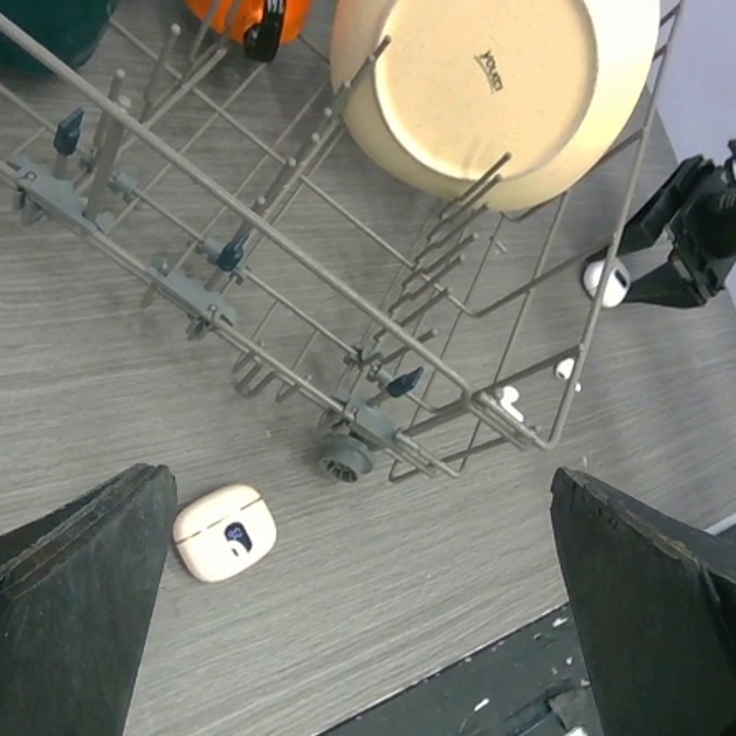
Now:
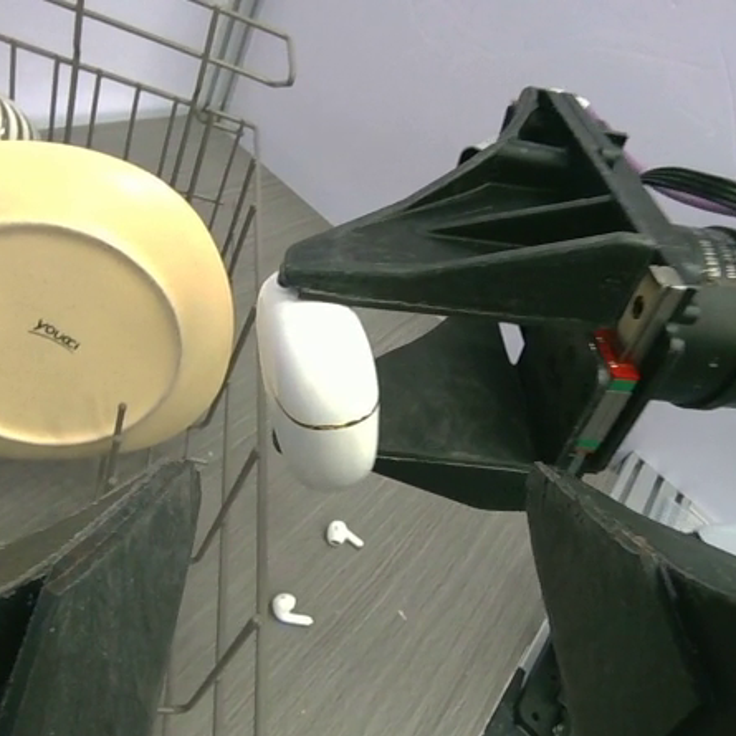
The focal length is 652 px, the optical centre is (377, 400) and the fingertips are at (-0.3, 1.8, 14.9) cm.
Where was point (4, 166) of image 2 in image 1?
out of view
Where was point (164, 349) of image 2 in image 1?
[560, 127]
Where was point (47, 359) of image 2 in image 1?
[470, 88]
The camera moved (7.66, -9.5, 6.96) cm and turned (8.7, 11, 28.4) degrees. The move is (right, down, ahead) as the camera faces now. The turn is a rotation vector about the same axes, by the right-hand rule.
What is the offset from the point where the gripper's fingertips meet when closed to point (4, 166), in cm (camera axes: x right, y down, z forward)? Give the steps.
Same point in image 1: out of view, so can't triangulate
Depth by eye ≈ 30.3 cm
Right of the camera ≈ -17.6 cm
Down from the camera ≈ -11.1 cm
From the fingertips = (right, down, depth) − fingertips = (-17.6, -11.1, 30.3) − (-0.3, 1.8, 14.9) = (-17.3, -12.9, 15.4) cm
Between the fingers? no
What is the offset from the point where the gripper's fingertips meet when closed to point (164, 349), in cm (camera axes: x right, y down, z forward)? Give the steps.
Same point in image 1: (560, 127)
Lens distortion: small
Without the rotation = (560, 127) rotated by (-8.7, -11, -28.4) degrees = (312, 217)
Parallax in x = 312 − 164 = 148 px
Pixels from centre = 312 − 377 = -65 px
Depth = (focal length × move right − pixels from centre × move ahead) ÷ parallax = (652 × 7.66 − (-65) × 6.96) ÷ 148 = (4994.32 − (-452.4)) ÷ 148 = 5446.72 ÷ 148 = 36.8 cm
Right of the camera = (x − centre x) × depth ÷ focal length = (164 − 377) × 36.8 ÷ 652 = -12.0 cm
Down from the camera = (y − centre y) × depth ÷ focal length = (349 − 400) × 36.8 ÷ 652 = -2.9 cm
From the fingertips = (right, down, depth) − fingertips = (-12.0, -2.9, 36.8) − (-0.3, 1.8, 14.9) = (-11.7, -4.7, 21.9) cm
Between the fingers? no
